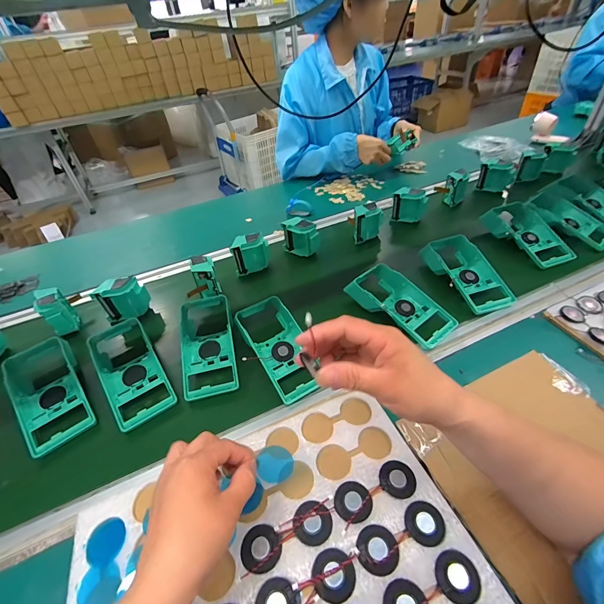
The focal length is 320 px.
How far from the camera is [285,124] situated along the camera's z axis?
980 mm

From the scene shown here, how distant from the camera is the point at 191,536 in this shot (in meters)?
0.210

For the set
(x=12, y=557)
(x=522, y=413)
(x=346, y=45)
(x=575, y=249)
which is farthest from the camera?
(x=346, y=45)

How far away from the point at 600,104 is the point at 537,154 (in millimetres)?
477

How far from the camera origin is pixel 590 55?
149.3 centimetres

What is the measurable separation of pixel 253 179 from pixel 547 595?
2677 millimetres

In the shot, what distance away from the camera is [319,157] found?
1013mm

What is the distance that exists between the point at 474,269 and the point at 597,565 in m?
0.500

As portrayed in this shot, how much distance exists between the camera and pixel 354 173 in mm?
1090

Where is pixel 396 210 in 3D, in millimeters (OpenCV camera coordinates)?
(242, -233, 812)

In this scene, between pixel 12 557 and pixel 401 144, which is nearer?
pixel 12 557

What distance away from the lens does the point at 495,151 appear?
1079 mm

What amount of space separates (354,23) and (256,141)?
155.8 cm

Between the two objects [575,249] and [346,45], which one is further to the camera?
[346,45]

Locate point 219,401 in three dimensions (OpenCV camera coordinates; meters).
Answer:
(-0.129, 0.157, 0.500)

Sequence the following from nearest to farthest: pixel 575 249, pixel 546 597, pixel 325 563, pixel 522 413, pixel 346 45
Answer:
pixel 325 563, pixel 546 597, pixel 522 413, pixel 575 249, pixel 346 45

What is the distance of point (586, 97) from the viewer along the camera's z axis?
1622mm

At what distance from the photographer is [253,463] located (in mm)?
289

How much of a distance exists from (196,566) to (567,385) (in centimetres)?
49.1

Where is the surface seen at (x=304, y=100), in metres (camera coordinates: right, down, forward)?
(0.008, -0.614, 0.972)

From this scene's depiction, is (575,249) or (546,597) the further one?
(575,249)

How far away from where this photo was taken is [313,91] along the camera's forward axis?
38.70 inches

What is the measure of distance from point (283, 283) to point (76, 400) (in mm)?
438
